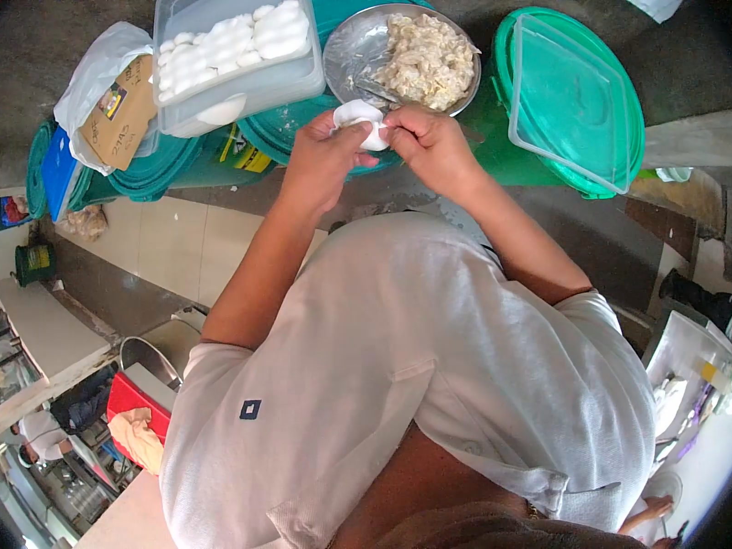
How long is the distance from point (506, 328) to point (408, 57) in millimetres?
396

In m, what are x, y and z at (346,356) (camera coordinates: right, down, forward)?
(-0.014, 0.059, 0.197)

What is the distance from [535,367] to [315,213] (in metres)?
0.25

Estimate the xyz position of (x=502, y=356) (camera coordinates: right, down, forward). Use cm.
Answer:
(9.6, 5.8, 17.5)

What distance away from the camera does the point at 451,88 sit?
1.134ft

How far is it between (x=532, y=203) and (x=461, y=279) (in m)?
1.25

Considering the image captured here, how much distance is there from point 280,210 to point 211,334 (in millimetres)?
179

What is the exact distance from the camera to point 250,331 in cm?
29.2

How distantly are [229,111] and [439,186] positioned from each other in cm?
32.7

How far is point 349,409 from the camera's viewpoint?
0.537ft

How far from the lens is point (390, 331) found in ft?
0.69

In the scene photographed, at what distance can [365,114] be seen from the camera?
0.28m

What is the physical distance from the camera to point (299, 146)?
260 millimetres

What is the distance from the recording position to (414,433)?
0.501 feet

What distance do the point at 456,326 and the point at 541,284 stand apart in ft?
0.57

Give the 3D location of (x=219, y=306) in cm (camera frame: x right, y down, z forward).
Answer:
(-17.8, 4.0, 31.0)

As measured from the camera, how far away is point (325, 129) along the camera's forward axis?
0.876 ft

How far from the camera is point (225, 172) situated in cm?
67.6
